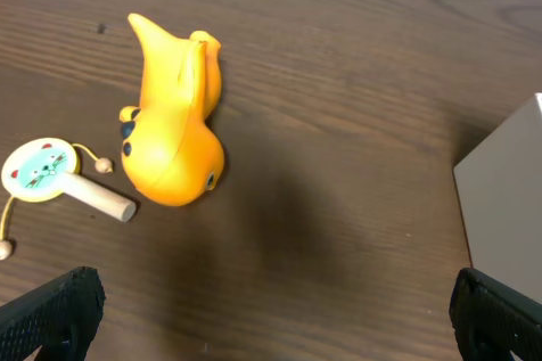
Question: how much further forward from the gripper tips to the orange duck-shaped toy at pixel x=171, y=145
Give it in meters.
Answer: 0.136 meters.

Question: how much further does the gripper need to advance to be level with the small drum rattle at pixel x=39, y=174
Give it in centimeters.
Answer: 15.9 centimeters.

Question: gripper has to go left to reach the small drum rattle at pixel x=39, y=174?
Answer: Yes.

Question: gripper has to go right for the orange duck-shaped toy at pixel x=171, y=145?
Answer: No.

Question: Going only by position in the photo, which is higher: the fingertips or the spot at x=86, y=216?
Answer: The spot at x=86, y=216.

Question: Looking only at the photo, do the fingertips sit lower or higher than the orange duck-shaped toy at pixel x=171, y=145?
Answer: Lower.

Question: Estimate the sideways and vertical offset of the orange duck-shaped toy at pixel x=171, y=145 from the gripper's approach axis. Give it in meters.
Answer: Left by 0.061 meters, down by 0.021 meters.

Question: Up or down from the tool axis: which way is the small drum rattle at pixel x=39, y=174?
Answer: Down.

